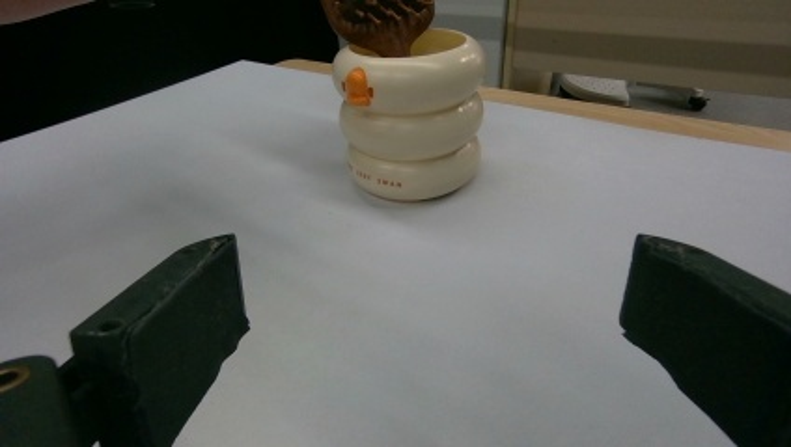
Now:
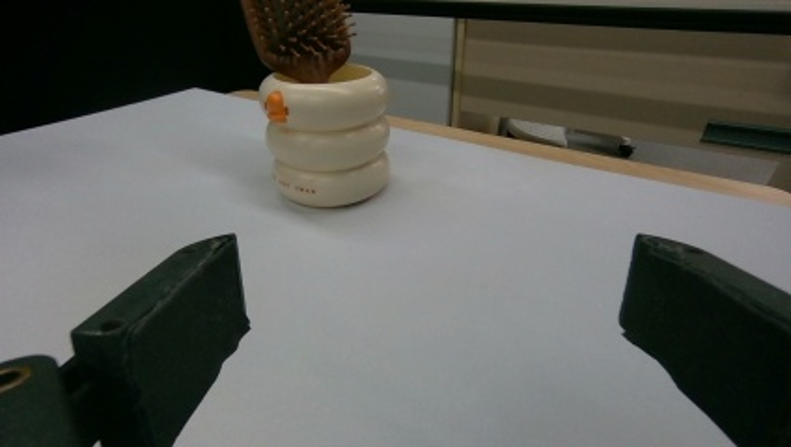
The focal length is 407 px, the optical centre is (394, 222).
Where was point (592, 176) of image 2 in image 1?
[723, 151]
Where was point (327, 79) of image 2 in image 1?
[409, 48]
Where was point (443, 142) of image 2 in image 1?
[527, 113]
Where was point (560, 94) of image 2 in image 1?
[628, 43]
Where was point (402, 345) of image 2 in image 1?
[539, 388]
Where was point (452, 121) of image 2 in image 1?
[503, 81]
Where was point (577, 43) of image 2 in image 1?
out of view
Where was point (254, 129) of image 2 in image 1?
[312, 106]
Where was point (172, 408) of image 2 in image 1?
on the gripper
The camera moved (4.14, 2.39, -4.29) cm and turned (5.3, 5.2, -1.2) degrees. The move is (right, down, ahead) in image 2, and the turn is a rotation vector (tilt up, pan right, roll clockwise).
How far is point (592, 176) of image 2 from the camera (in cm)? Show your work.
In image 1: (723, 151)
Lens distortion: small
With the camera's turn undone = (723, 151) rotated by (-5.3, -5.2, 1.2) degrees = (664, 199)
Disparity in x = 664 - 592 = 72 px
Pixels from centre = 664 - 394 = 270 px
Depth = (focal length * move right - pixels from centre * move ahead) / disparity = (407 * 4.14 - 270 * (-4.29)) / 72 = (1684.98 - (-1158.3)) / 72 = 2843.28 / 72 = 39.5 cm
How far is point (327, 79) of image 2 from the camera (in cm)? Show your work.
In image 1: (409, 48)
Lens distortion: small
With the camera's turn undone = (409, 48) rotated by (-5.3, -5.2, 1.2) degrees = (375, 91)
Disparity in x = 375 - 327 = 48 px
Pixels from centre = 375 - 394 = -19 px
Depth = (focal length * move right - pixels from centre * move ahead) / disparity = (407 * 4.14 - (-19) * (-4.29)) / 48 = (1684.98 - 81.51) / 48 = 1603.47 / 48 = 33.4 cm
